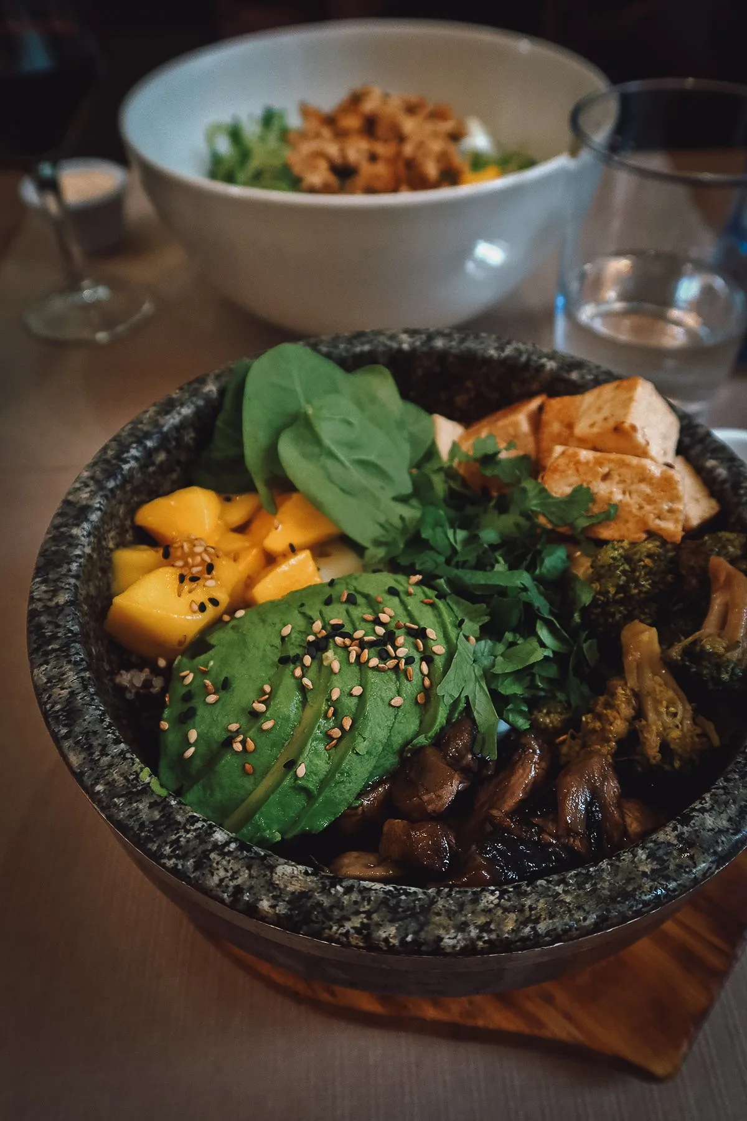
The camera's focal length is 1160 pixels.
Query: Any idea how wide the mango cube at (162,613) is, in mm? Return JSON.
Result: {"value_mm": 24}
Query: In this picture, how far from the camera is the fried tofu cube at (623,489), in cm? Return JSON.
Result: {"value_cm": 33.0}
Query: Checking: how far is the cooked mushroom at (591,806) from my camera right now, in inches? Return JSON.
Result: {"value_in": 11.0}
